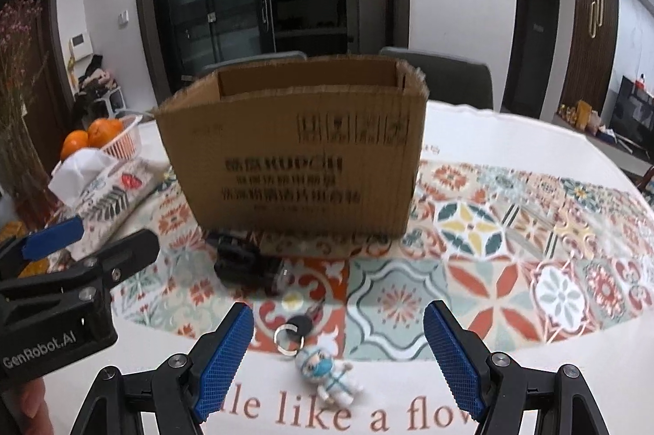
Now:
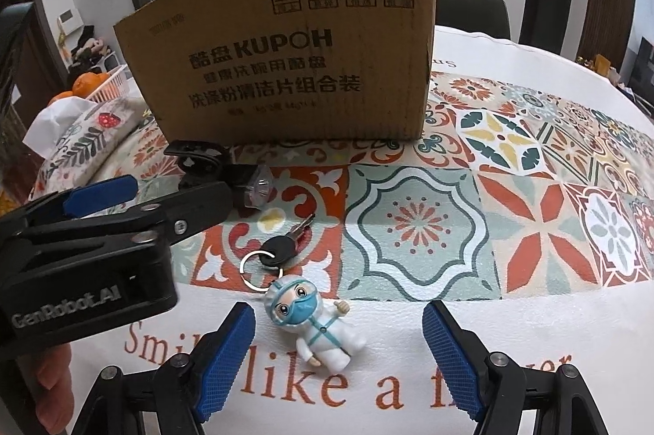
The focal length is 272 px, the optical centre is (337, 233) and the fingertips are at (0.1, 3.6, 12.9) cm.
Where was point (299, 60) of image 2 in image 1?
[316, 177]
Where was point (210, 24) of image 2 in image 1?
[245, 139]
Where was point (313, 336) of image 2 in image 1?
[330, 384]
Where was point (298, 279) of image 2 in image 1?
[318, 347]
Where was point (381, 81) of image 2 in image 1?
[376, 197]
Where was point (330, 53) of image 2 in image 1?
[339, 175]
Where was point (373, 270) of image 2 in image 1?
[367, 340]
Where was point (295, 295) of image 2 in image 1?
[319, 359]
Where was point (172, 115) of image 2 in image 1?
[203, 201]
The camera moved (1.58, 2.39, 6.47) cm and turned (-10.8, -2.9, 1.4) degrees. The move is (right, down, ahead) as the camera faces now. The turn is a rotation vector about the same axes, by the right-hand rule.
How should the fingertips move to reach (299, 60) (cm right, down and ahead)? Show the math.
Match in image 1: (316, 177)
Lens distortion: too large to triangulate
Estimated depth ≈ 14.7 cm
Right of the camera ≈ -2.4 cm
Down from the camera ≈ -11.1 cm
Offset = (right, down, depth) − fingertips = (-2.4, -11.1, 14.7) − (0.1, 3.6, 12.9) = (-2.5, -14.7, 1.8) cm
Is that point where the fingertips would close? no
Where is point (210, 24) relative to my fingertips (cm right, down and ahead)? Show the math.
Match in image 1: (245, 139)
Lens distortion: too large to triangulate
Estimated depth ≈ 12.0 cm
Right of the camera ≈ -8.1 cm
Down from the camera ≈ -13.4 cm
Offset = (right, down, depth) − fingertips = (-8.1, -13.4, 12.0) − (0.1, 3.6, 12.9) = (-8.2, -17.0, -0.9) cm
Is that point where the fingertips would close? no
